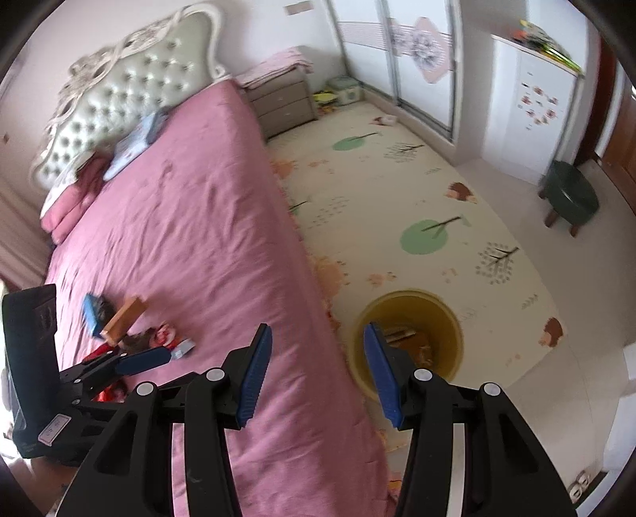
How far off is the point at (372, 131) from whoever took this picture? Report lengths in cm. Round it. -> Estimated at 130 cm.
From where the camera stands, is the point at (236, 90) or the point at (152, 189) closer? -> The point at (152, 189), by the look of it.
What's the straight distance from the point at (424, 177) over to the point at (372, 131)? Report lengths in cm. Round it. -> Best guess: 50 cm.
